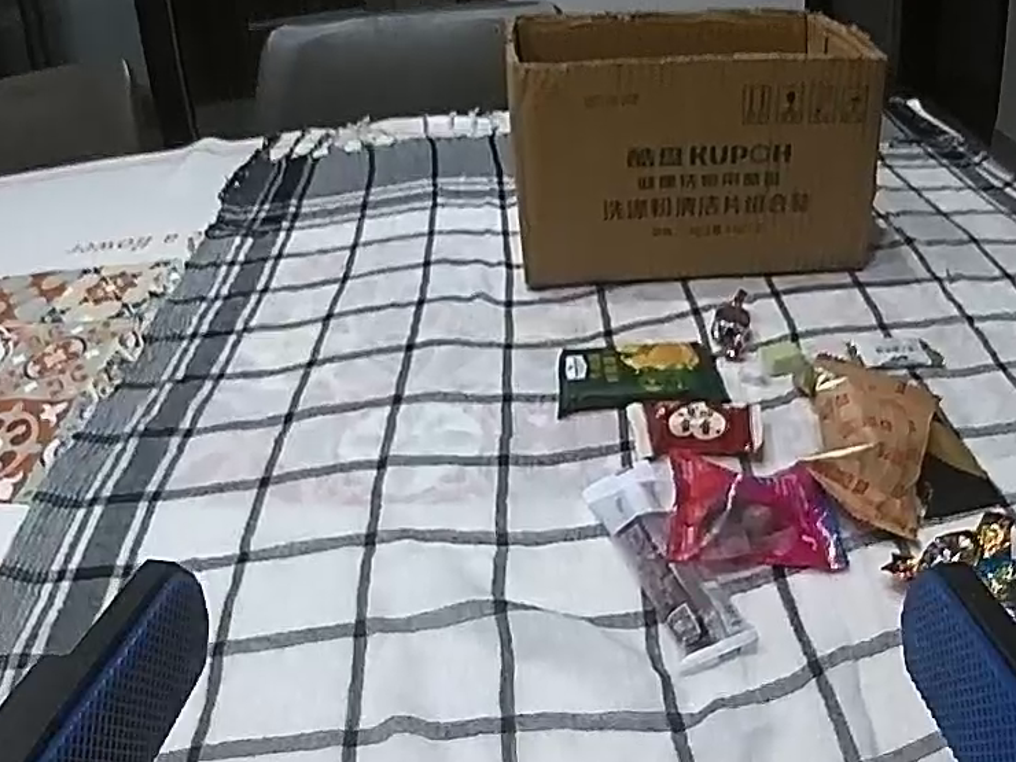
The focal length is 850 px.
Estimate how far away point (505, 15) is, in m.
0.918
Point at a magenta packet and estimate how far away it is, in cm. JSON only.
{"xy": [750, 515], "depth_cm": 33.7}
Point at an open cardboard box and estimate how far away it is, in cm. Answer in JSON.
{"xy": [694, 151], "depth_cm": 49.9}
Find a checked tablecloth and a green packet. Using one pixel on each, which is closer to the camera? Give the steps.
Checked tablecloth: pixel (426, 698), depth ≈ 29.4 cm
Green packet: pixel (641, 374), depth ≈ 44.9 cm
Comparison: 29.4 < 44.9
Answer: checked tablecloth
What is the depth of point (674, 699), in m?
0.288
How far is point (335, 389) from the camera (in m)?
0.469
